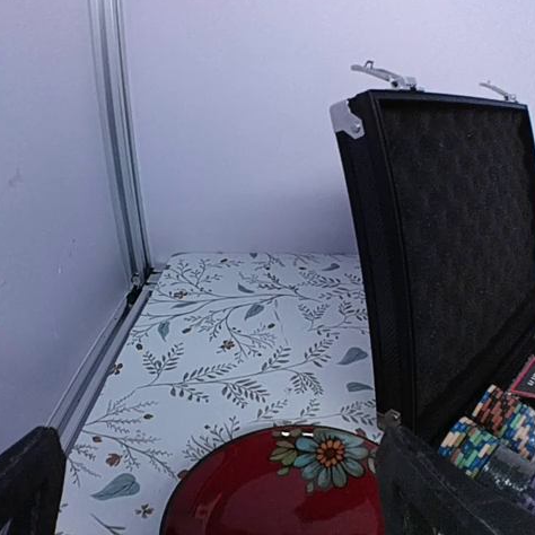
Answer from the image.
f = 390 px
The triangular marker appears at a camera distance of 229 mm.
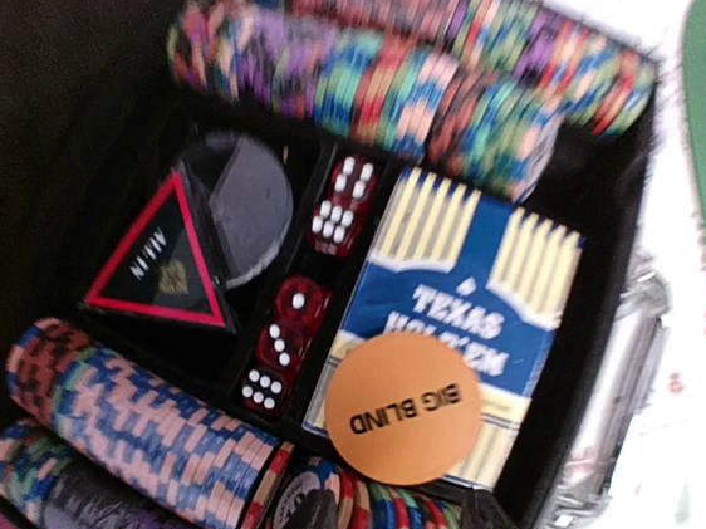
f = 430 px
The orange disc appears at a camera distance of 125 mm.
